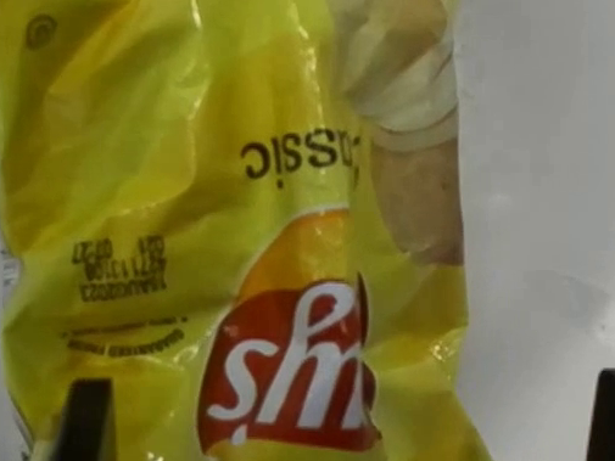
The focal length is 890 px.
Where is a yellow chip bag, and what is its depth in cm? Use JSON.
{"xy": [208, 24], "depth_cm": 16.3}
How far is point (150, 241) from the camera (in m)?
0.165
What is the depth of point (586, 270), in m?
0.268
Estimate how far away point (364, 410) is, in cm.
16.9
